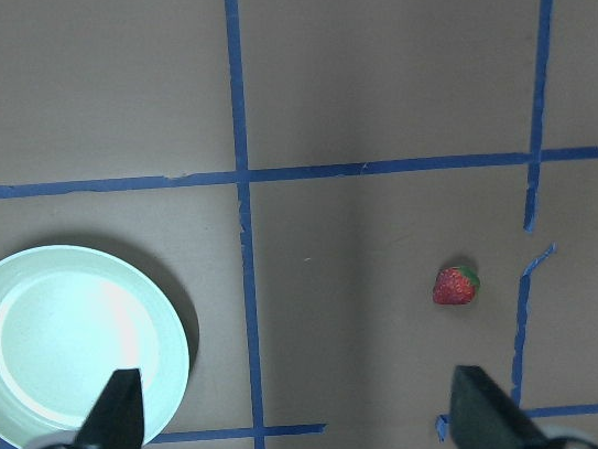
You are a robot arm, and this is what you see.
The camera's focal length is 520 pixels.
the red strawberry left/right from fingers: Right 14 centimeters.
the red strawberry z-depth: 42 centimeters.
